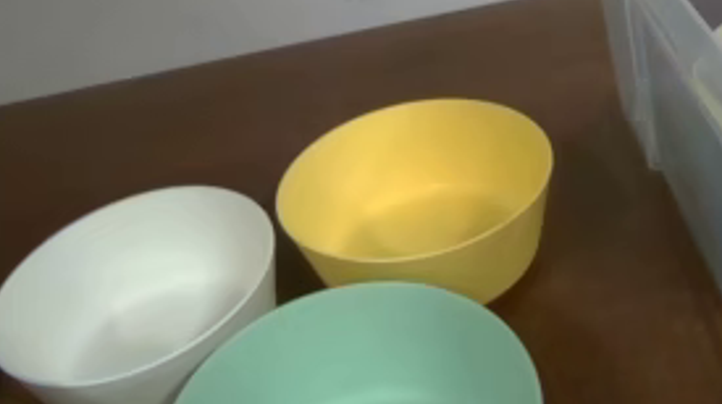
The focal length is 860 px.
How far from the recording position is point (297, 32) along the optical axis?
629 millimetres

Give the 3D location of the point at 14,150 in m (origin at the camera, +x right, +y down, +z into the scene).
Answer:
(-0.240, -0.036, 0.596)

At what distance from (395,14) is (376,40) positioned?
3.0 cm

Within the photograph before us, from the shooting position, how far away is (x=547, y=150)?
36.0 cm

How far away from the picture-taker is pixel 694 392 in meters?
0.30

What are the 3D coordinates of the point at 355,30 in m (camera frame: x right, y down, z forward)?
(-0.004, -0.128, 0.627)

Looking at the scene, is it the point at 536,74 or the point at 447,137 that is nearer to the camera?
the point at 447,137

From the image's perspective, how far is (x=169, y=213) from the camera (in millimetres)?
396

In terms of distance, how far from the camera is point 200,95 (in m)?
0.60

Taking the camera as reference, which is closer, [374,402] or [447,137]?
[374,402]

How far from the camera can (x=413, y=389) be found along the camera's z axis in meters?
0.32

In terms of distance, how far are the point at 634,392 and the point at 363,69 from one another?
320mm

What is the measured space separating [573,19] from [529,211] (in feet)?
0.88

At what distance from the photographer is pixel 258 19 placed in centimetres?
62.3

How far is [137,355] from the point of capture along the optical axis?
377mm

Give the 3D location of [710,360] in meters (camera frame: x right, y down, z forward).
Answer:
(0.126, 0.057, 0.309)

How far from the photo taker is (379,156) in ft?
1.36

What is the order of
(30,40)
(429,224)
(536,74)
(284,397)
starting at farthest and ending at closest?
(30,40), (536,74), (429,224), (284,397)

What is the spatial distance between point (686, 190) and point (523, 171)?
0.07m

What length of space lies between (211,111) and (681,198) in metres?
0.32

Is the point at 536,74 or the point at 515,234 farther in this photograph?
the point at 536,74

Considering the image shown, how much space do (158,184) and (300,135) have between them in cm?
8.8

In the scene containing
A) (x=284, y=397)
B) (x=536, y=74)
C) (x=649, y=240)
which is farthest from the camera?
(x=536, y=74)
